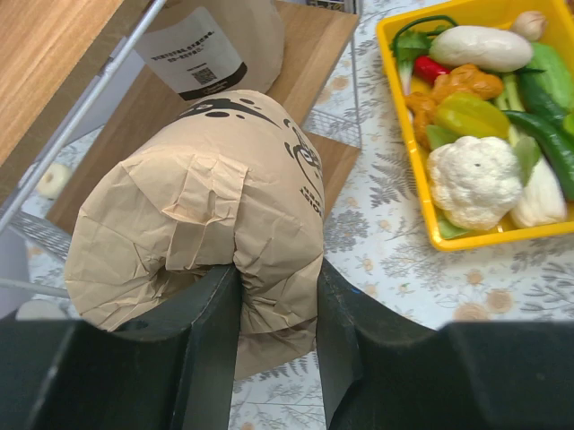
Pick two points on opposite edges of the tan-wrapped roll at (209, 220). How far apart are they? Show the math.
True size ~ 7.6 cm
Opposite edges: (101, 181), (321, 261)
Size in pixels = sqrt((321 - 101)**2 + (261 - 181)**2) = 234 px
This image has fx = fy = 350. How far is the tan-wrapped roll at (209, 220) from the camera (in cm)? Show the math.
Distance from the camera = focal length * true size / size in pixels = 350 * 7.6 / 234 = 11.4 cm
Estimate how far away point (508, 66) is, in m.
0.473
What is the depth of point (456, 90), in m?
0.487
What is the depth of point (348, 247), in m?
0.501
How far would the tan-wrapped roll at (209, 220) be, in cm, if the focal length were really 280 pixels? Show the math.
Distance from the camera = focal length * true size / size in pixels = 280 * 7.6 / 234 = 9.1 cm
